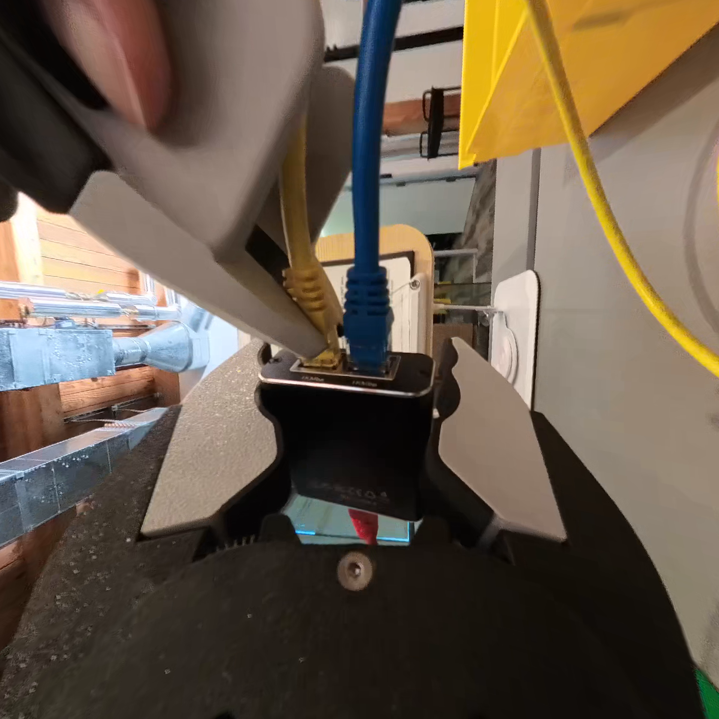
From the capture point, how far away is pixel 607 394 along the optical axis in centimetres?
22.8

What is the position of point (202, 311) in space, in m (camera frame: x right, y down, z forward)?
(-1.442, -0.437, 2.762)

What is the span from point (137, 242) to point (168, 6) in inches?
1.53

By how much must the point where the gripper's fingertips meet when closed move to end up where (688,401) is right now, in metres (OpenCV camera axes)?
(0.179, 0.031, 0.019)

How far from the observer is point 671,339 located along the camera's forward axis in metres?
0.174

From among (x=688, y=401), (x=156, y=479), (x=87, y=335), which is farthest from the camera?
(x=87, y=335)

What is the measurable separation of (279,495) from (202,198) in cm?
6.8

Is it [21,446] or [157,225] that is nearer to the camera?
[157,225]

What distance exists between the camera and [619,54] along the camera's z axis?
0.161 metres

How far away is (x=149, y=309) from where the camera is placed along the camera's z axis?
91.24 inches

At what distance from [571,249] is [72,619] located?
1.190 ft

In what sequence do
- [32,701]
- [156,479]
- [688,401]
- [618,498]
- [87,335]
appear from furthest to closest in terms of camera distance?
[87,335] > [618,498] > [688,401] > [156,479] > [32,701]

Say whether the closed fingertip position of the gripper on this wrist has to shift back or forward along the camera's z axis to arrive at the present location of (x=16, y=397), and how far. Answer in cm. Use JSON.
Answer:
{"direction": "forward", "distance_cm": 177.1}

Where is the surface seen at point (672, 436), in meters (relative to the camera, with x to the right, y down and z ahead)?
(0.179, 0.044, 0.173)

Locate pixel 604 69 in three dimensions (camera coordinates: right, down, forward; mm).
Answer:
(140, -165, 172)

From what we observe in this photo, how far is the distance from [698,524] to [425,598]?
8.09 inches

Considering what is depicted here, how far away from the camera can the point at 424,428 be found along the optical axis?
0.083m

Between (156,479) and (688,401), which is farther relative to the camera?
(688,401)

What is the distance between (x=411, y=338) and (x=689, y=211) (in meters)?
0.232

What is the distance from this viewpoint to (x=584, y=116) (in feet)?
0.718

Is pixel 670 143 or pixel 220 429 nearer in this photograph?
pixel 220 429

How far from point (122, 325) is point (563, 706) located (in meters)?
3.543

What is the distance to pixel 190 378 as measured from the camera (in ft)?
10.044

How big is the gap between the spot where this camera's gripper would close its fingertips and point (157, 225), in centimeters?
9.5

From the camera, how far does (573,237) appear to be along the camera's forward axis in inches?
10.90

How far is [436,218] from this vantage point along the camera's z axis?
14.293 ft

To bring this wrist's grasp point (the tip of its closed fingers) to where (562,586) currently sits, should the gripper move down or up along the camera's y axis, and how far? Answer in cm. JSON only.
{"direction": "down", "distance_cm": 4.7}
